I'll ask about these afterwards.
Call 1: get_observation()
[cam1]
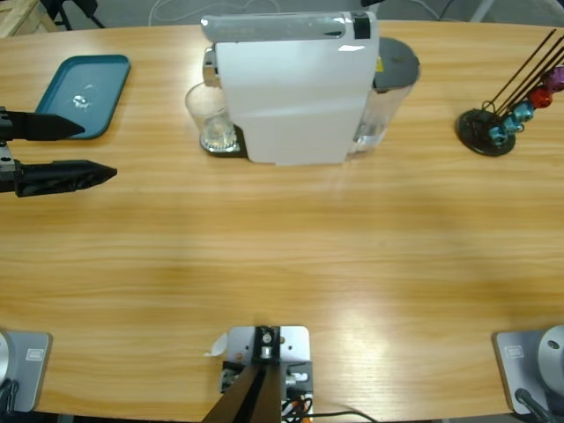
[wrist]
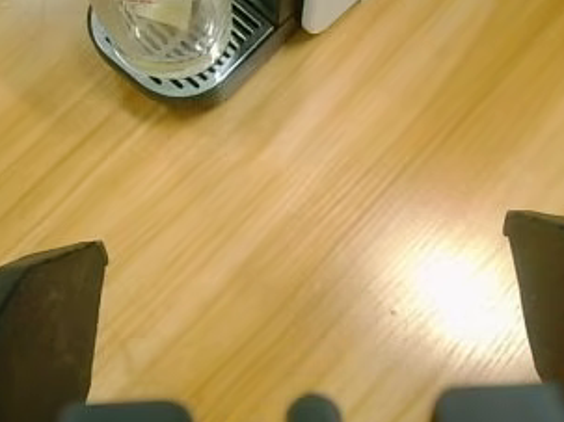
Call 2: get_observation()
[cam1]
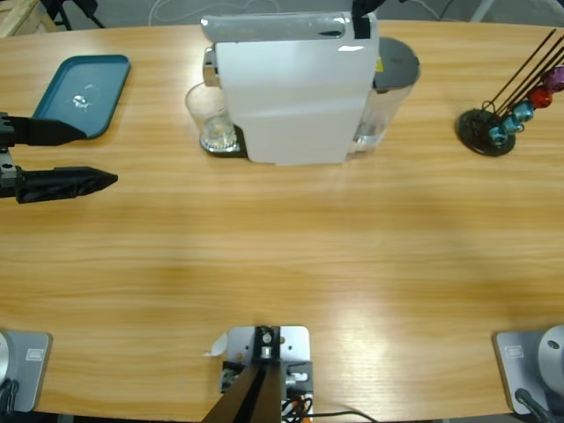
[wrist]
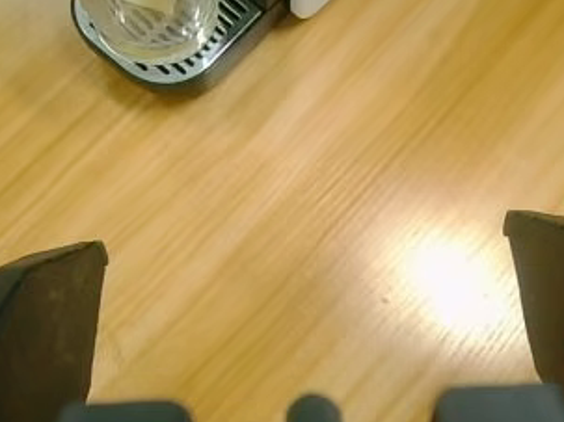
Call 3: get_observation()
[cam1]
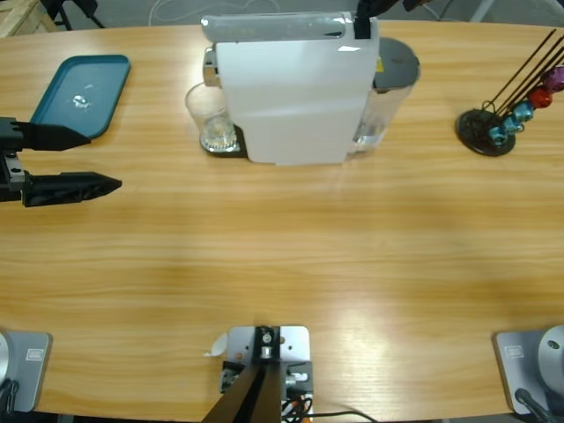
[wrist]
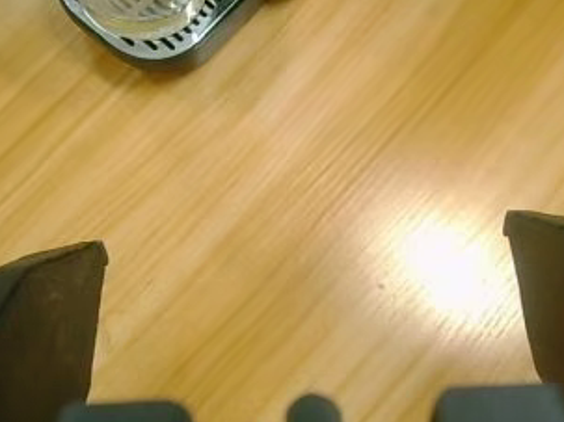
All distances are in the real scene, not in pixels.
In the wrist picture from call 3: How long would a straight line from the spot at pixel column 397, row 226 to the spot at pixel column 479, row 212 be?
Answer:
About 0.047 m apart.
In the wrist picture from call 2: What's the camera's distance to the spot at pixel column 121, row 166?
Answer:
The spot at pixel column 121, row 166 sits about 0.308 m away.
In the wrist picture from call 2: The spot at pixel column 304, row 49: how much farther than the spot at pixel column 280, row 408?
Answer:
About 0.063 m further away.
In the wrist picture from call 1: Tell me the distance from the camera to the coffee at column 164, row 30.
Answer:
Approximately 0.267 m.
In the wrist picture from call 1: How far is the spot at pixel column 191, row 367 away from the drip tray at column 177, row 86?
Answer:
I get 0.147 m.
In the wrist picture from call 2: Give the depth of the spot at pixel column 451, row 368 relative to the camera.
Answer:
That's 0.285 m.
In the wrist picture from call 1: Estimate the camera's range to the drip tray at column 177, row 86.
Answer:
Looks like 0.303 m.
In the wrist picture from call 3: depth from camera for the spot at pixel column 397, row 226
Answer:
That's 0.298 m.
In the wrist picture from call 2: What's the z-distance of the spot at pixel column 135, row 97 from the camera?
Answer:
It's roughly 0.320 m from the lens.
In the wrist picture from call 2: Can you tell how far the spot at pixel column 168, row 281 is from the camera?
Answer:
That's 0.290 m.
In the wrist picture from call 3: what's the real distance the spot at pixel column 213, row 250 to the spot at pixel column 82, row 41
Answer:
That's roughly 0.133 m.
